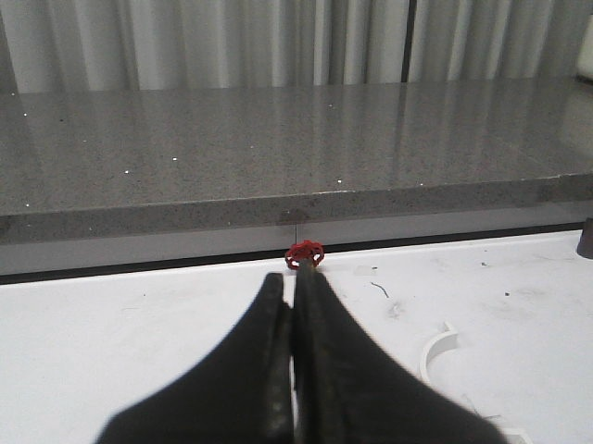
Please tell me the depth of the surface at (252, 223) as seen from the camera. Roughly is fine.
24 in.
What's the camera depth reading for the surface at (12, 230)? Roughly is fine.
22 in.
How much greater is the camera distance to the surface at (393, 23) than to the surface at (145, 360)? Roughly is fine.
27 in.
